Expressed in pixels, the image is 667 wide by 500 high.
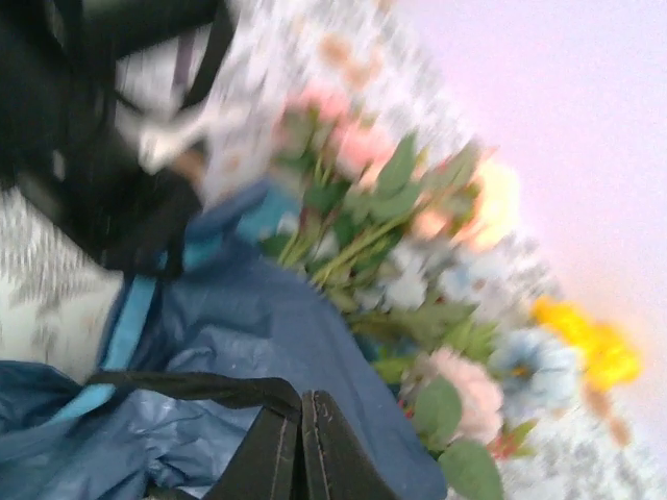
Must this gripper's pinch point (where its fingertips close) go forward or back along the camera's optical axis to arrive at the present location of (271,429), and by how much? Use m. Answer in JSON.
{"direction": "back", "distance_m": 0.023}

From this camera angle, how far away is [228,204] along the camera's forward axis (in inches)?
13.07

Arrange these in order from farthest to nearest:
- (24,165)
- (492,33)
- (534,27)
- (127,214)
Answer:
(492,33)
(534,27)
(127,214)
(24,165)

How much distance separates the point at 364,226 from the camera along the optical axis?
38.4 cm

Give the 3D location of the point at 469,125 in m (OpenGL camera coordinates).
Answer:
(0.175, 0.162, -0.596)

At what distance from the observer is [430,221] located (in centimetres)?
36.0

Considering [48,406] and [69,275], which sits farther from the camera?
[69,275]

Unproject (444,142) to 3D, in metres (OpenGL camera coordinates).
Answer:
(0.135, 0.132, -0.562)

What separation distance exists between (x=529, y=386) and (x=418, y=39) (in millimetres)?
474

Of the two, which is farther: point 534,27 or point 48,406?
point 534,27

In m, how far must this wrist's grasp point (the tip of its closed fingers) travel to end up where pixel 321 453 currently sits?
0.030

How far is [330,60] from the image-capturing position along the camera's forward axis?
525mm

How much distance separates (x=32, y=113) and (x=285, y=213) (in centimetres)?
20.9

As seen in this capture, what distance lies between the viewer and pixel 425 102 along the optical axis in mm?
575

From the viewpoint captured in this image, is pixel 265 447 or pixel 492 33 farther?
pixel 492 33

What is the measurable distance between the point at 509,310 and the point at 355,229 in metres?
0.224

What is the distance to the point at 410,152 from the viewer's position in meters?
0.364

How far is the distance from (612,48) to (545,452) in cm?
39.5

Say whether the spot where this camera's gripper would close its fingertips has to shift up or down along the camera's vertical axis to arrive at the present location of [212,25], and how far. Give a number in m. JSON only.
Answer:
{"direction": "up", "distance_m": 0.126}

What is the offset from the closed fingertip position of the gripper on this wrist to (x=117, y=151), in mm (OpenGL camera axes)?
(-99, 83, -114)

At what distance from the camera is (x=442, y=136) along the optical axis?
564 mm

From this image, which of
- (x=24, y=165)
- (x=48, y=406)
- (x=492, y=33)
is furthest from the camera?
(x=492, y=33)

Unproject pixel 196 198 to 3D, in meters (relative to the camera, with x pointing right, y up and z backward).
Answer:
(-0.073, 0.028, -0.234)

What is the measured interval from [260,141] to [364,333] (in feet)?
0.683

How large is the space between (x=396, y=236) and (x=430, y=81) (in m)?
0.315

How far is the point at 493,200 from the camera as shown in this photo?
0.347 metres

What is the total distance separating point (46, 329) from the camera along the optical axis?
0.289m
